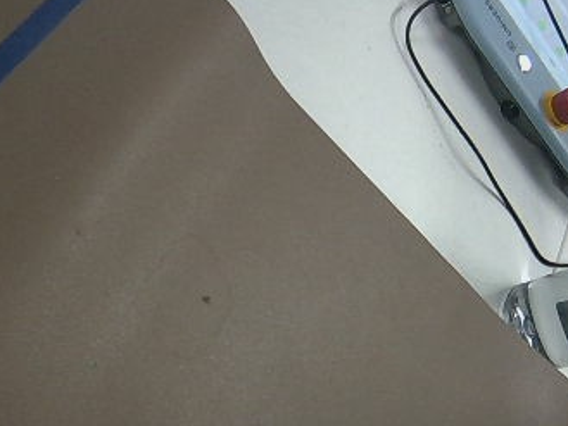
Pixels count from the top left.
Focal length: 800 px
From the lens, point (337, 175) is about thirty-nine centimetres away.
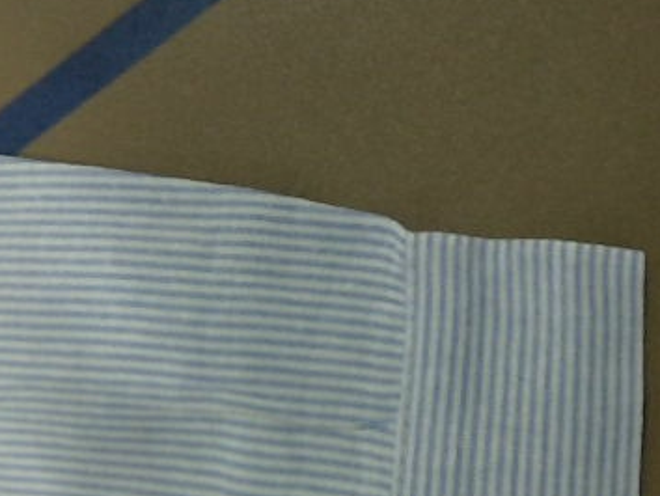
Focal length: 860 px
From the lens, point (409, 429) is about sixteen centimetres away.
